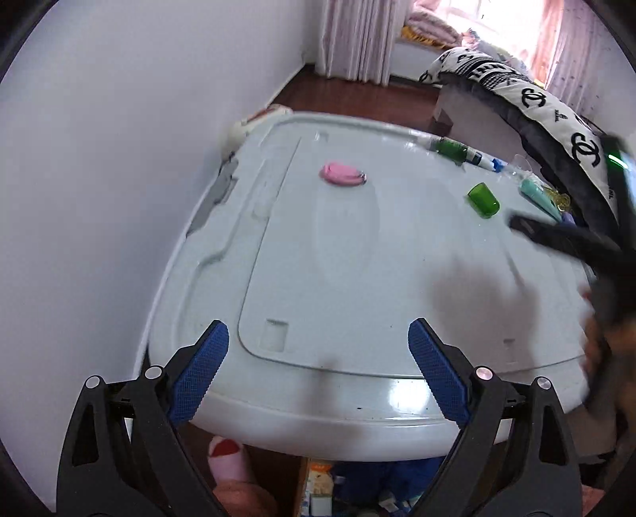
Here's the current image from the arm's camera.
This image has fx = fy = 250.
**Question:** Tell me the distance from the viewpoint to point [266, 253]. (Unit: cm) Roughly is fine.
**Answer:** About 22 cm.

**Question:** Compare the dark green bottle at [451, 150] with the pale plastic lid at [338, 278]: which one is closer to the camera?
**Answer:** The pale plastic lid.

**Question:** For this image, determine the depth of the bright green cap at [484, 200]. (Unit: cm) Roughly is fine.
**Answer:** About 27 cm.

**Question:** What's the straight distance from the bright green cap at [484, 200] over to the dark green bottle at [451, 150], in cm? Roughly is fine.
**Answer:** About 11 cm.

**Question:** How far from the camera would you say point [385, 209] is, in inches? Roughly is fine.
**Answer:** About 10 in.

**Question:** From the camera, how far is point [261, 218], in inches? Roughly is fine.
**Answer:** About 10 in.

